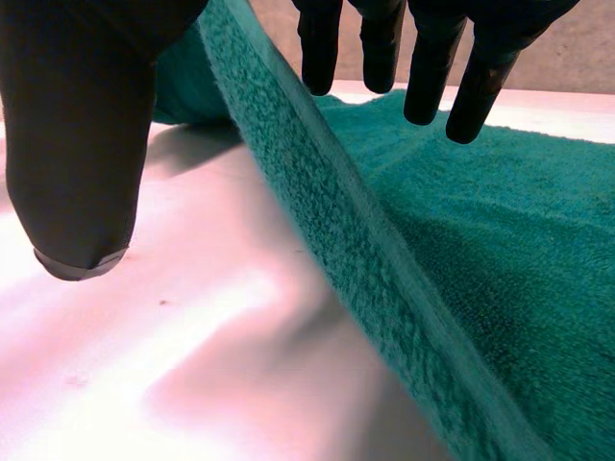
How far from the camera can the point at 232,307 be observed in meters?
0.242

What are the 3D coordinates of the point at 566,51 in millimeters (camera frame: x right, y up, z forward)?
(407, 273, 581)

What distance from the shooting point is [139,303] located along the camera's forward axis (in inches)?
9.88

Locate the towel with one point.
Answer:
(500,250)

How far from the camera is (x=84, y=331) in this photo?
0.771 ft

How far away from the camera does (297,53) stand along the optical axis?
85.4cm

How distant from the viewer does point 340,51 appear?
0.790 meters

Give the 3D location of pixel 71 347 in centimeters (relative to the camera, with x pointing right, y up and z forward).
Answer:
(-14.0, -7.2, 22.6)

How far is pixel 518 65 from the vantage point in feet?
2.047

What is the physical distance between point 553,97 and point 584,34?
10.0 cm

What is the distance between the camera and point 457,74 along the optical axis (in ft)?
2.235

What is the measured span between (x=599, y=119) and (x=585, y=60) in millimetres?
204

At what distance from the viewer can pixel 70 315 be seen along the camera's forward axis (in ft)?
0.811
